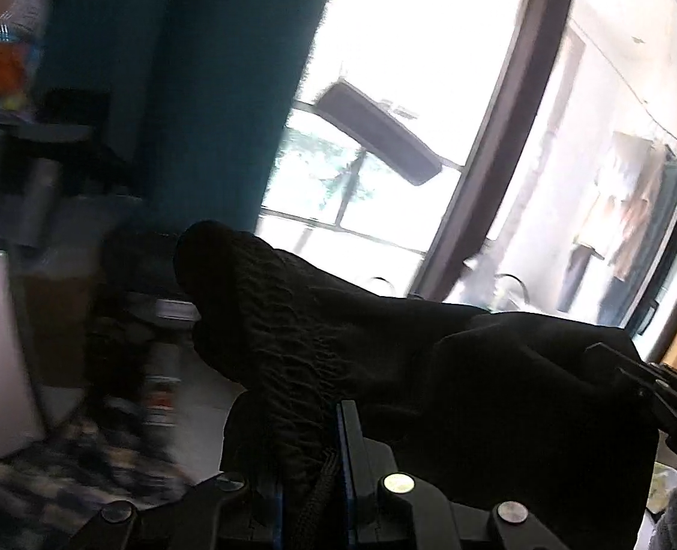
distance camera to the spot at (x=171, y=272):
34.2 centimeters.
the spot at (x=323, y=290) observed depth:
15.5 centimeters.
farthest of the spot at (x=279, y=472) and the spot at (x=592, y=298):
The spot at (x=592, y=298).
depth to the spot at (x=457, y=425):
14.2 centimeters.
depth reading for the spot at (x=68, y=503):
14.9 centimeters.
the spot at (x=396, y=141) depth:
35.4 centimeters.
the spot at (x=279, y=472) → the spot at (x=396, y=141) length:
33.6 centimeters.
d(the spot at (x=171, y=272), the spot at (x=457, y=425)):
30.3 centimeters.
